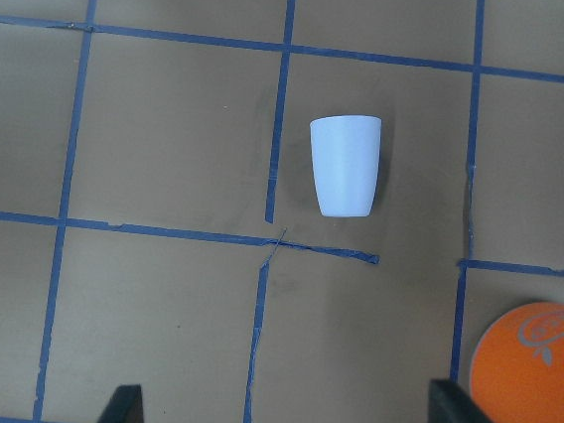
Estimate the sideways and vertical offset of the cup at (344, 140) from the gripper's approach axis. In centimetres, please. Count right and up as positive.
[8.6, 11.3]
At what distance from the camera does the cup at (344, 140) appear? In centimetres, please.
48.7
